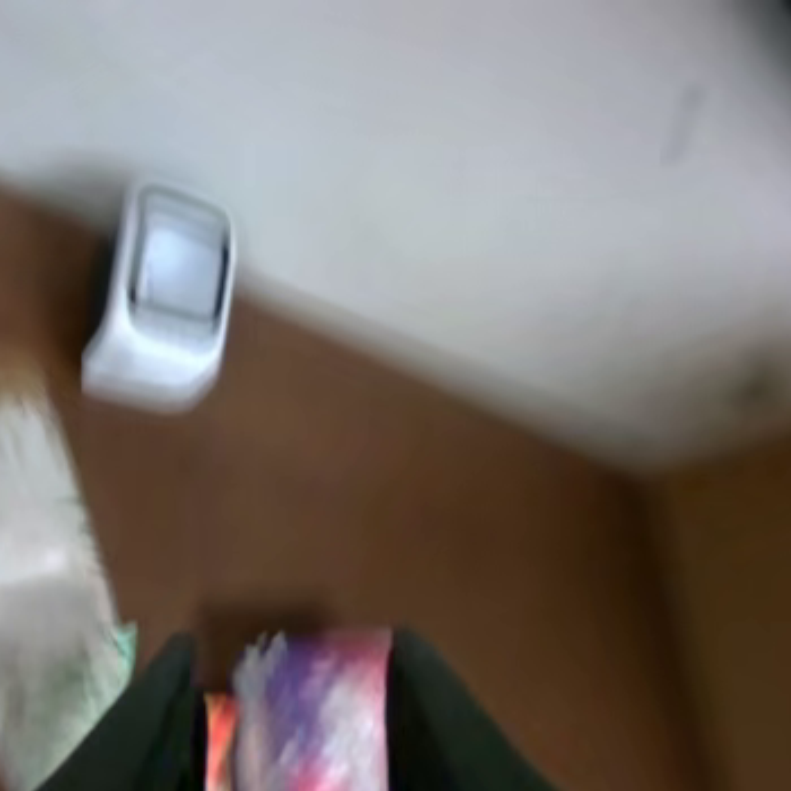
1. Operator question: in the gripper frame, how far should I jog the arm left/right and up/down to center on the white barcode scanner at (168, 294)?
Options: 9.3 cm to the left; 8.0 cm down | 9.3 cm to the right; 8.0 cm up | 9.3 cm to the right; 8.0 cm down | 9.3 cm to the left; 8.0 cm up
9.3 cm to the left; 8.0 cm down
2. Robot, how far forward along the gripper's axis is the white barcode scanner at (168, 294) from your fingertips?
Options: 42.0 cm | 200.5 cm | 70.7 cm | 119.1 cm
42.0 cm
